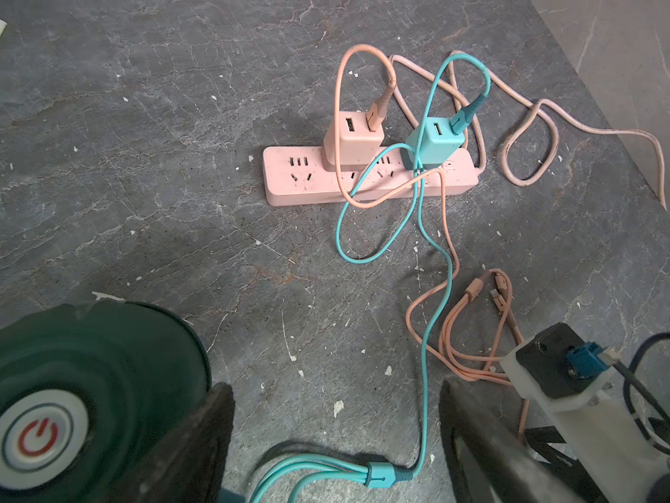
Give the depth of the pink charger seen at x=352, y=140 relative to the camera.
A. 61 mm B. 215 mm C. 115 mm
B
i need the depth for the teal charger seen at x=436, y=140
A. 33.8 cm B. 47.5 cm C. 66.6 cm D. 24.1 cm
D
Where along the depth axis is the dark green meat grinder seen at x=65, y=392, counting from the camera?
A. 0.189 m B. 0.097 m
B
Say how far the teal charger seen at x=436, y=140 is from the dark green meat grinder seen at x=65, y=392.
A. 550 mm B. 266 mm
B
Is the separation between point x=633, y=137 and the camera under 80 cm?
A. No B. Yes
B
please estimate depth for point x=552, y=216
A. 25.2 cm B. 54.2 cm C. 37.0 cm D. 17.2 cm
C
